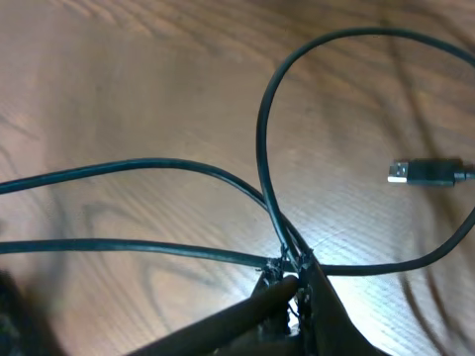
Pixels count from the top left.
Question: Determine whether the small usb plug at (x=420, y=172) is narrower than 2 inches. Return a boolean.
Answer: True

Question: What's the depth to the small usb plug at (x=420, y=172)?
Answer: Around 8.0 inches

